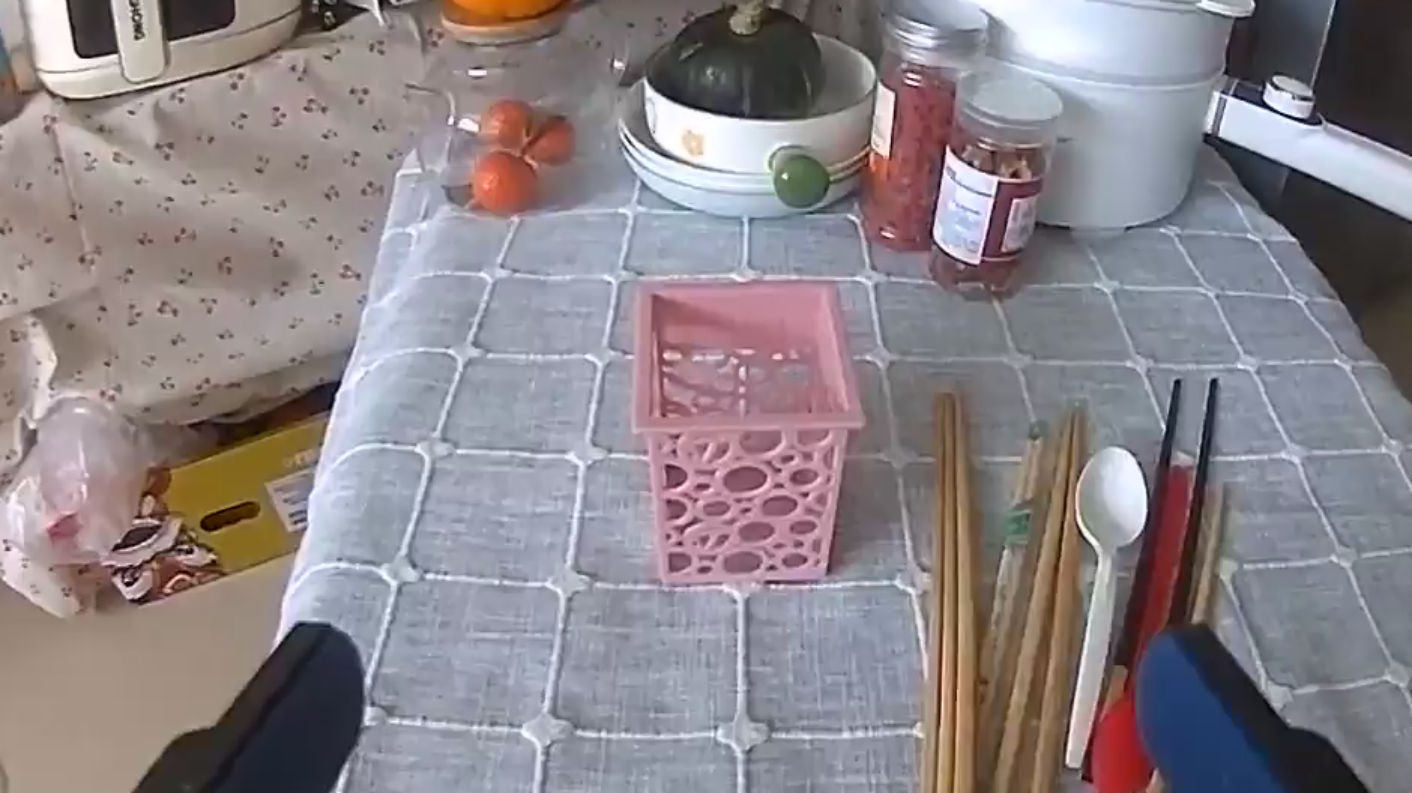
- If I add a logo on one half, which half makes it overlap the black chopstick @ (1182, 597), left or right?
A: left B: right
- B: right
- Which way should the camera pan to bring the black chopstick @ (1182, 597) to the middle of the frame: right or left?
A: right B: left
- A: right
